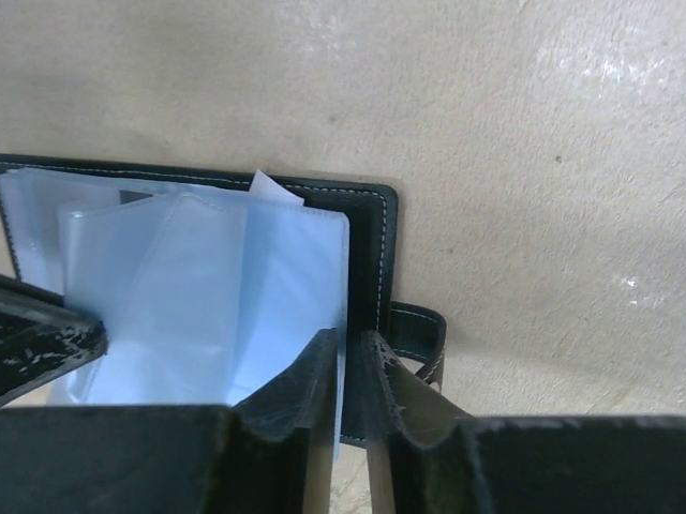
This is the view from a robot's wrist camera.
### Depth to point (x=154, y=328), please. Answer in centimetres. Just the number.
15.8

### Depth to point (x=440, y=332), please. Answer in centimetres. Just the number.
15.9

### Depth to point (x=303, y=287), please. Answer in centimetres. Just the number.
16.2

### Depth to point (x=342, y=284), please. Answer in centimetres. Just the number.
15.9

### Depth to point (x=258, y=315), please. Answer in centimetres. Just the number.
17.0

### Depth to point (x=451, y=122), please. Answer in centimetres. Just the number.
13.8

